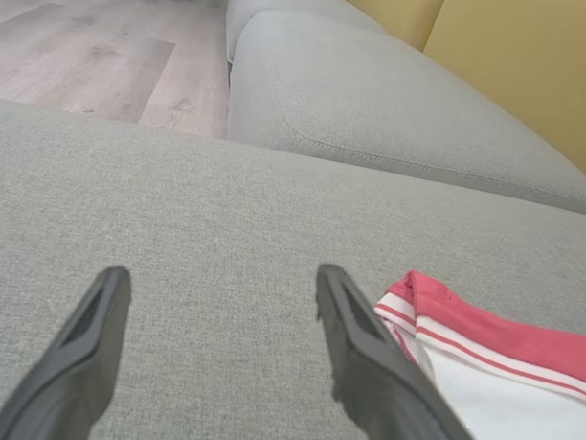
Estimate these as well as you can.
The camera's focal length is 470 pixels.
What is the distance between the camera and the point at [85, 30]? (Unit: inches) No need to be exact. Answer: About 82 in.
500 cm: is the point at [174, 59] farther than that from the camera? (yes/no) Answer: No.
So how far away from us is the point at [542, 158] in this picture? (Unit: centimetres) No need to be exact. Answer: 82 cm.
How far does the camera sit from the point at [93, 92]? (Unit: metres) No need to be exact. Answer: Approximately 1.47 m.
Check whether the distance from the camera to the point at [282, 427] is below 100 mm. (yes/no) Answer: No.
